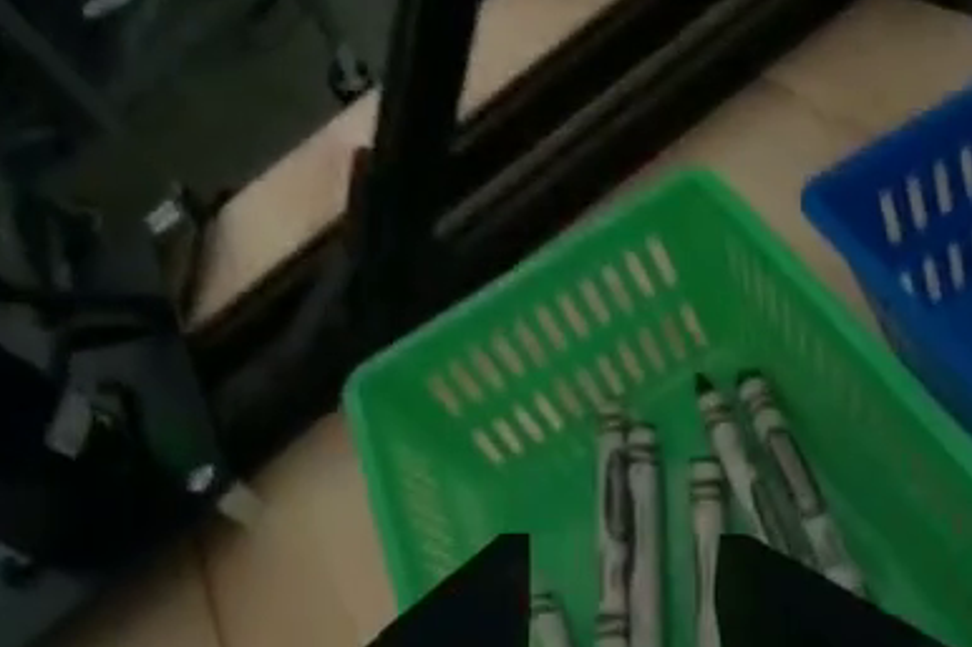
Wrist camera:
Which way, right or left, should the green tray at pixel (668, 295) be shifted to be centred horizontally in the image? left
gripper needs to back off from the green tray at pixel (668, 295) — up or down in the frame? down
Moving the gripper 8 cm ahead, are its fingertips carried past the green tray at pixel (668, 295)? no
